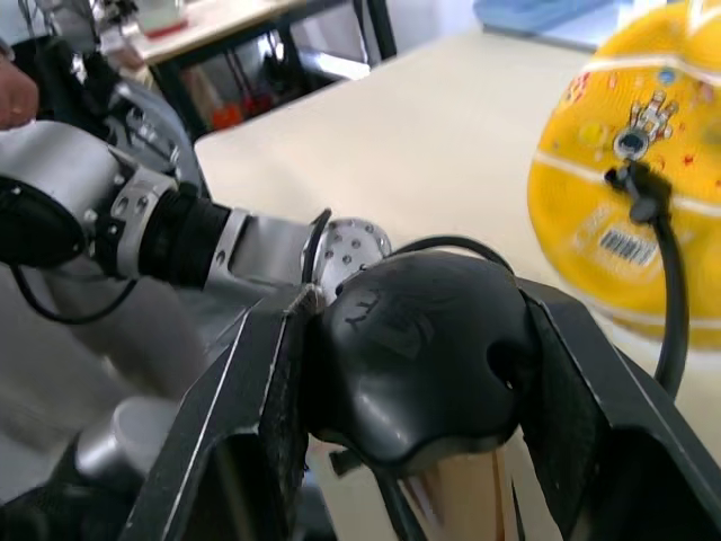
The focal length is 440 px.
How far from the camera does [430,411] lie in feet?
0.208

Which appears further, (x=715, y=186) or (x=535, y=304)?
(x=715, y=186)

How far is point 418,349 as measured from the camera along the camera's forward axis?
69 mm

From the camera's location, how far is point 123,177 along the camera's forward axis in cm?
25.7

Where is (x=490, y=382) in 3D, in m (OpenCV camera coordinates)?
(0.020, 0.018, 0.066)

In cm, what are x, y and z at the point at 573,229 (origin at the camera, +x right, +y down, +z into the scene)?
(10.9, -1.9, 22.4)

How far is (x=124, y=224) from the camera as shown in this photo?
246 mm

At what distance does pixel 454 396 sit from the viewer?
0.211 feet

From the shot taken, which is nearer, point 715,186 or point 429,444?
point 429,444

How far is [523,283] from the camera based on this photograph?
0.086m

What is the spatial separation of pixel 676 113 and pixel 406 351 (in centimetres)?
20.2

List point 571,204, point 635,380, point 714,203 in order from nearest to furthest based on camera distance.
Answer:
point 635,380 → point 714,203 → point 571,204

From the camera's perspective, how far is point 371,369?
68mm

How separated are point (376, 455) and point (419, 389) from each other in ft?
0.038

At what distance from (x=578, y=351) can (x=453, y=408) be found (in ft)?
0.068

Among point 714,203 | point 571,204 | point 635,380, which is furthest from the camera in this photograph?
point 571,204

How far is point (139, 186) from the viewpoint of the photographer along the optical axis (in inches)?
10.10

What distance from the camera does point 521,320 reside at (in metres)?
0.075

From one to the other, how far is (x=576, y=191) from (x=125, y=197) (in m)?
0.249

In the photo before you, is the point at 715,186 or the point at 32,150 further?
the point at 32,150

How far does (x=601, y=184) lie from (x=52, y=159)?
0.948ft

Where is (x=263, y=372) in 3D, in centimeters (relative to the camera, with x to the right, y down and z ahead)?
(-1.4, 1.6, 6.4)

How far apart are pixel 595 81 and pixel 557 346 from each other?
7.73 inches
